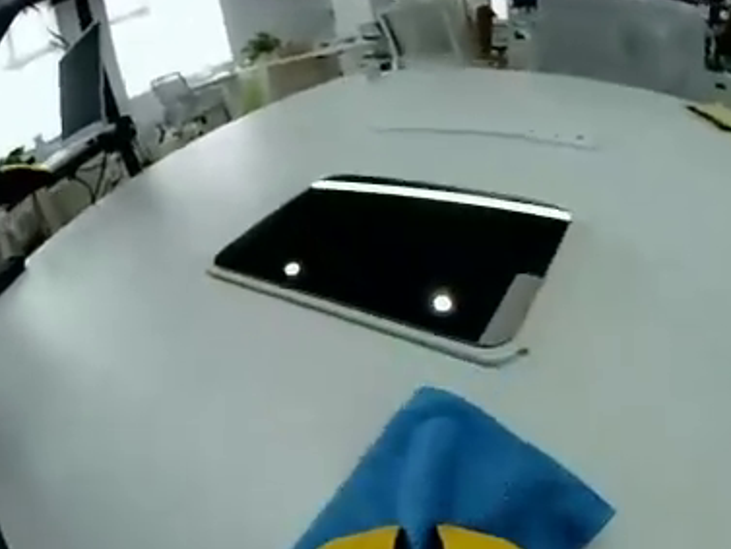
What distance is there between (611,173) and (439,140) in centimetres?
19.9

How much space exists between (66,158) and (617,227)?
83.9cm

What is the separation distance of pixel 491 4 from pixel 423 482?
3179 millimetres

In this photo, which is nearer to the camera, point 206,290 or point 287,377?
point 287,377

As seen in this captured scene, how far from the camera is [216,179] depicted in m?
0.50

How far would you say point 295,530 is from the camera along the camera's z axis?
0.426 ft

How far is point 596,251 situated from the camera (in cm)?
23.7

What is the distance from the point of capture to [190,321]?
254mm

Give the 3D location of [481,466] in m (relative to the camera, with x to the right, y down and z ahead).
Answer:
(0.036, 0.060, 0.114)

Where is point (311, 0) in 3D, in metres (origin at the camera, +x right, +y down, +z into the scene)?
(-0.891, -4.246, 5.227)

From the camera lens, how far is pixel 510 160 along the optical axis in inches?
14.94

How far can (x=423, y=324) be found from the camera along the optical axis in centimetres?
20.2

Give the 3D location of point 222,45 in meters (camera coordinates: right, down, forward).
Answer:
(-1.870, -3.041, 4.500)

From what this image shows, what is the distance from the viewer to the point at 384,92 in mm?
791

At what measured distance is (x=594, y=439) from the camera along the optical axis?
0.14 m

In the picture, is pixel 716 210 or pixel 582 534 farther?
pixel 716 210

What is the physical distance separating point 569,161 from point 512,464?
346mm

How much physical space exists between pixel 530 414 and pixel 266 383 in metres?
0.13

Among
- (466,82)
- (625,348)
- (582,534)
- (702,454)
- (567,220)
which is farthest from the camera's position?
(466,82)

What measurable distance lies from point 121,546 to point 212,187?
421 mm

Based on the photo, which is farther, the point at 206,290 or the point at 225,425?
the point at 206,290

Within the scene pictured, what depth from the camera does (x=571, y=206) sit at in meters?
0.29

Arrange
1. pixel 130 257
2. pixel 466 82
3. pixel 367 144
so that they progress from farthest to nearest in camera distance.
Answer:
pixel 466 82, pixel 367 144, pixel 130 257
